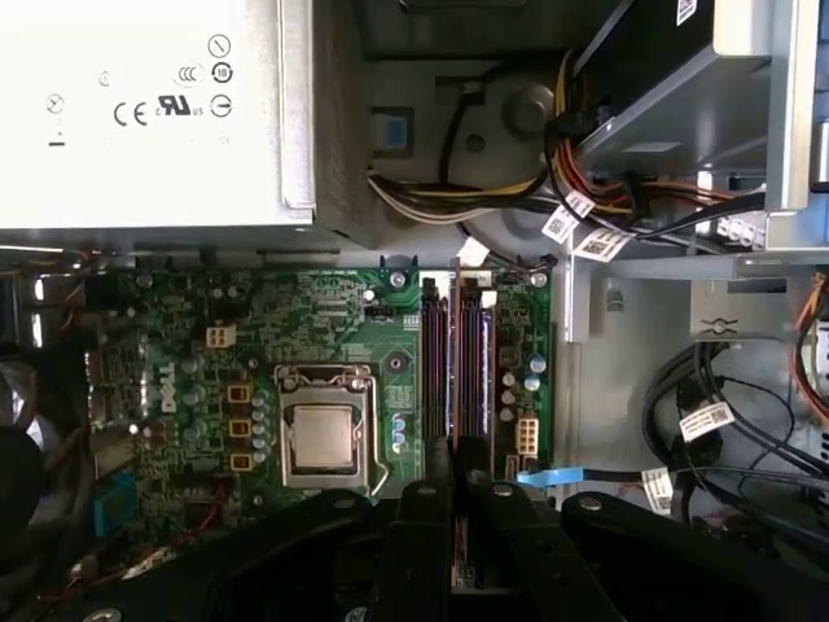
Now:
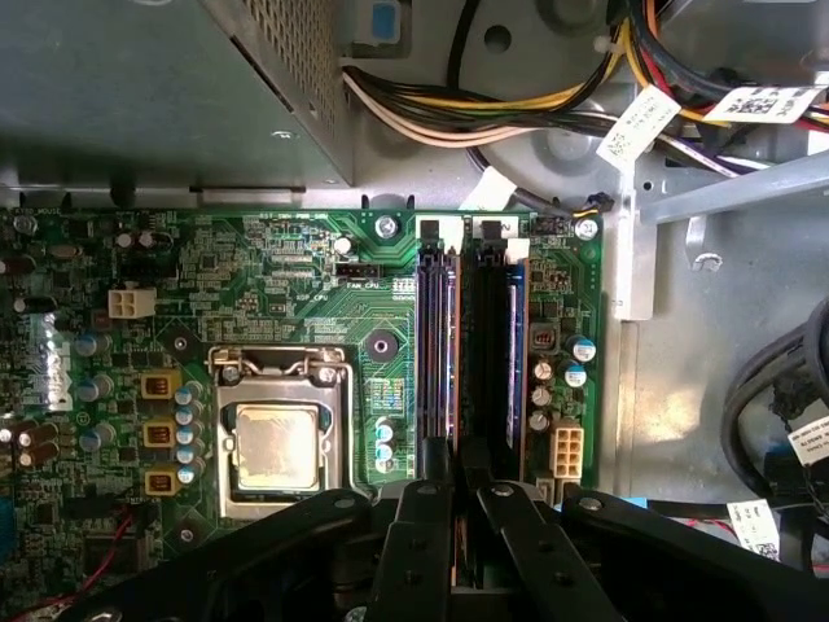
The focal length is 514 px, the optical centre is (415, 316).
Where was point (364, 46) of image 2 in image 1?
[382, 151]
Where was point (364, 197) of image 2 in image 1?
[382, 257]
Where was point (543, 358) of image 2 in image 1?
[509, 370]
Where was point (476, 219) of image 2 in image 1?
[460, 275]
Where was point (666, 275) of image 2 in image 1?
[600, 308]
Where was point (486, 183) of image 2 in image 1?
[467, 248]
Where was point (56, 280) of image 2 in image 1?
[164, 319]
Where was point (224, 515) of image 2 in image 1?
[285, 484]
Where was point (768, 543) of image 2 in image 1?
[666, 496]
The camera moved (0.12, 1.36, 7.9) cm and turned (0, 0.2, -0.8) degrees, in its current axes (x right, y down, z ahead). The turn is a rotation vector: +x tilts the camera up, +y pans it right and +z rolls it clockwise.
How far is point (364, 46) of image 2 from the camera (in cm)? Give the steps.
Same point in image 1: (382, 151)
Lens distortion: small
Corrected for the turn = (382, 151) rotated by (0, -0.2, 0.8) degrees = (383, 151)
Shift in y = 151 - 46 = 105 px
Pixels from centre = 151 - 316 = -165 px
Depth = (focal length * move down - pixels from centre * move ahead) / shift = (514 * 1.36 - (-165) * 7.9) / 105 = (699.04 - (-1303.5)) / 105 = 2002.54 / 105 = 19.1 cm
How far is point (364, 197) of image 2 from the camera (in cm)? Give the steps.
Same point in image 1: (382, 257)
Lens distortion: small
Corrected for the turn = (382, 257) rotated by (0, -0.2, 0.8) degrees = (381, 257)
Shift in y = 257 - 197 = 60 px
Pixels from centre = 257 - 316 = -59 px
Depth = (focal length * move down - pixels from centre * move ahead) / shift = (514 * 1.36 - (-59) * 7.9) / 60 = (699.04 - (-466.1)) / 60 = 1165.14 / 60 = 19.4 cm
